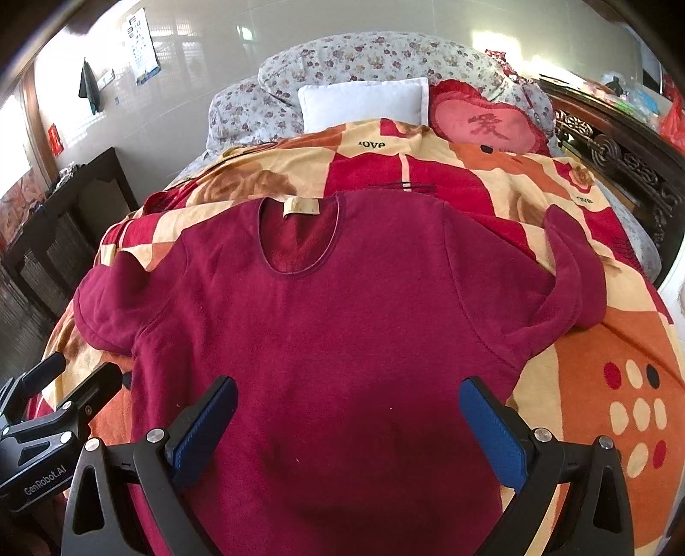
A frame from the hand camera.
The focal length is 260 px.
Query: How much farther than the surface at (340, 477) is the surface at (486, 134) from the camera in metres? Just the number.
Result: 0.422
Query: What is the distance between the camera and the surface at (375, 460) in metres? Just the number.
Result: 0.156
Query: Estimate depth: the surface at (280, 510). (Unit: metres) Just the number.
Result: 0.137
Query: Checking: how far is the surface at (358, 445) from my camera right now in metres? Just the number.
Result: 0.164
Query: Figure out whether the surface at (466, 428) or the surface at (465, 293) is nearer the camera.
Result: surface at (466, 428)
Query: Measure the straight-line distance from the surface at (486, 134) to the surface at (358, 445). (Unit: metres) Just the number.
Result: 0.826
